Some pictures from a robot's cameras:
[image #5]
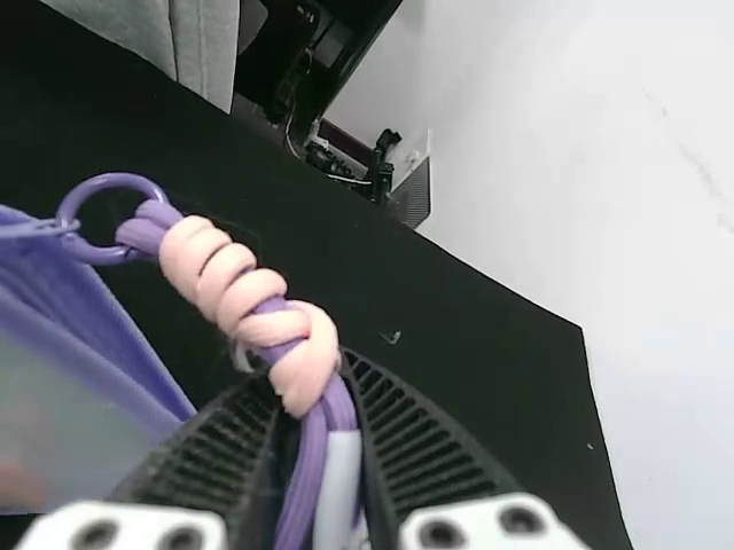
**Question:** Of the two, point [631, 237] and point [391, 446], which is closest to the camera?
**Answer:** That's point [391, 446].

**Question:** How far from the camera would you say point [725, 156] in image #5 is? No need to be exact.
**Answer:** I'd estimate 28 inches.

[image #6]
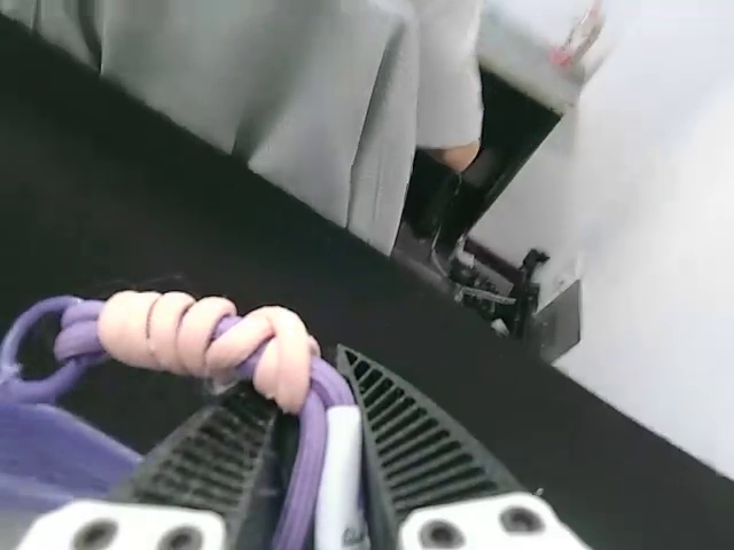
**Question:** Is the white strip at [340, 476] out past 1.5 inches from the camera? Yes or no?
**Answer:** Yes.

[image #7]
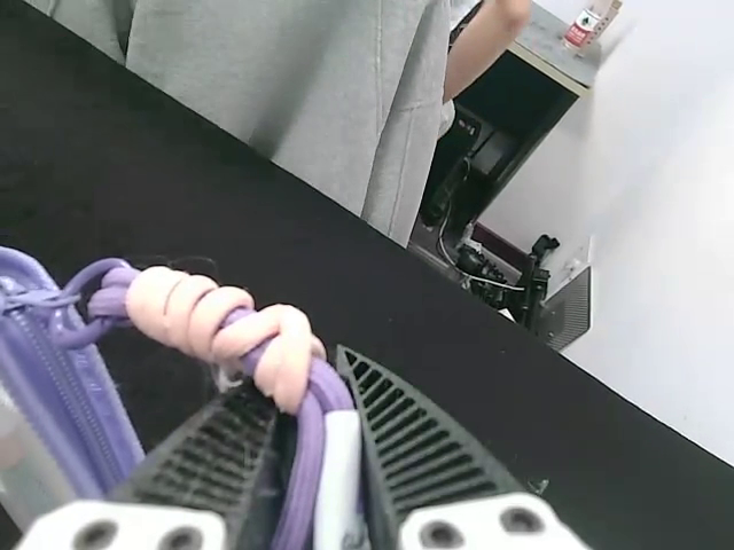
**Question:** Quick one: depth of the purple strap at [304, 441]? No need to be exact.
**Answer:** Somewhere near 4 inches.

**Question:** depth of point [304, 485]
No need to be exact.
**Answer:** Estimated at 4 inches.

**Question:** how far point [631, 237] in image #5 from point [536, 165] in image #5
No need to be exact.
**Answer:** That's roughly 13 inches.

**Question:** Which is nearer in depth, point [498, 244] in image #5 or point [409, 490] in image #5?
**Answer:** Point [409, 490] in image #5 is the nearer one.

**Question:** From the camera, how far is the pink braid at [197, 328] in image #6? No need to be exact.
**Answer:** About 4 inches from the camera.

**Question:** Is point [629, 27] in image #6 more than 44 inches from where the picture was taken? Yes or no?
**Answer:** Yes.

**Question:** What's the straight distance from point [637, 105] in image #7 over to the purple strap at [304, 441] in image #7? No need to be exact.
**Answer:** Straight line: 69 inches.

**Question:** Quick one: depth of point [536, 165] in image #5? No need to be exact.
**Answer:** Somewhere near 43 inches.

